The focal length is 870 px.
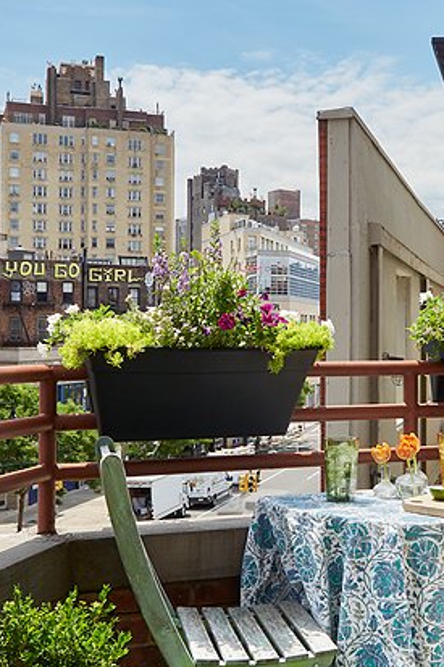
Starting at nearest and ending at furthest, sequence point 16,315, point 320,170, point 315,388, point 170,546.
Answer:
point 170,546 → point 315,388 → point 320,170 → point 16,315

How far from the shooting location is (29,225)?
80.2 m

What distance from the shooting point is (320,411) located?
279 centimetres

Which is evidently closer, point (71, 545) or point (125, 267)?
point (71, 545)

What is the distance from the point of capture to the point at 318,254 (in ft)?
15.3

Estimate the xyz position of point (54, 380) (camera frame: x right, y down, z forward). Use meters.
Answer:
(-0.48, 0.14, 2.54)

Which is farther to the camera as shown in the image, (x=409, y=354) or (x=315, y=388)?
(x=409, y=354)

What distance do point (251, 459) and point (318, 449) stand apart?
25cm

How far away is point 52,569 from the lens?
249cm

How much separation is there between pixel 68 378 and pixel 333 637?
3.36 ft

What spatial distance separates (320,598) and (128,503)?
1.90ft

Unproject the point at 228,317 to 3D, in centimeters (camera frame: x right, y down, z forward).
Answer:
(2, -5, 243)

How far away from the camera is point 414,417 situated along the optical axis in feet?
9.31

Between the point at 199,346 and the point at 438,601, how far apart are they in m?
0.92

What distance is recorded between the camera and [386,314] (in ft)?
18.8

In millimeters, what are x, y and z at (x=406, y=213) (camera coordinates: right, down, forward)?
(1482, -961, 6902)

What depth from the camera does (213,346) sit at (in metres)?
2.42

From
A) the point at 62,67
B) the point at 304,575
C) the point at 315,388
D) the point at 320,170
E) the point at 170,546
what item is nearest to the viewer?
the point at 304,575

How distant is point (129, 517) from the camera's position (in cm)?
197

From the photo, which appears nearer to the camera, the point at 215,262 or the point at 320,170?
the point at 215,262

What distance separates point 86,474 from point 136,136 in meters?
78.9

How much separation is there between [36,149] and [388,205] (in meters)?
76.6

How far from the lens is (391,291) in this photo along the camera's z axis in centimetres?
602
